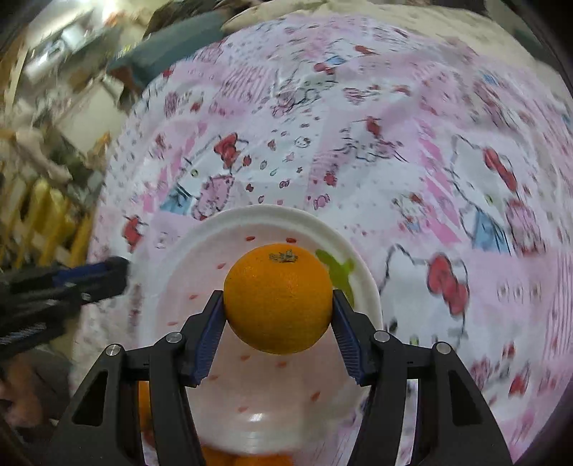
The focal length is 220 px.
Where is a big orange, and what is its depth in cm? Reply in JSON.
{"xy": [277, 291], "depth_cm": 9.7}
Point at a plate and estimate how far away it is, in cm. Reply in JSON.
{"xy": [257, 402], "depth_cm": 13.4}
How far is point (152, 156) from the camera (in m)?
0.29
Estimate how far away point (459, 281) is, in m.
0.12
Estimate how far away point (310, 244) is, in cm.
17.3
